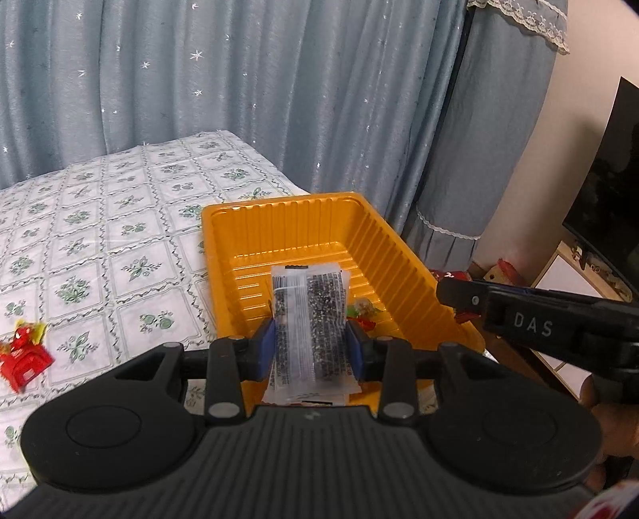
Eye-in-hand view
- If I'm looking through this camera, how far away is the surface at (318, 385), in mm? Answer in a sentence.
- The surface at (318, 385) lies at roughly 140 mm from the camera.
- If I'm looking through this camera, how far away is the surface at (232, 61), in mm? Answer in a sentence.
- The surface at (232, 61) lies at roughly 643 mm from the camera.
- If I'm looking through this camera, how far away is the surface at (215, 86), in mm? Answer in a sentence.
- The surface at (215, 86) lies at roughly 653 mm from the camera.
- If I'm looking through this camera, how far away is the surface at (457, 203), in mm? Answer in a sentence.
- The surface at (457, 203) lies at roughly 1142 mm from the camera.
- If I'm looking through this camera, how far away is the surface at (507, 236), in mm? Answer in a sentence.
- The surface at (507, 236) lies at roughly 1318 mm from the camera.
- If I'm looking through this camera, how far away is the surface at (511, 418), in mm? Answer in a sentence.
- The surface at (511, 418) lies at roughly 48 mm from the camera.
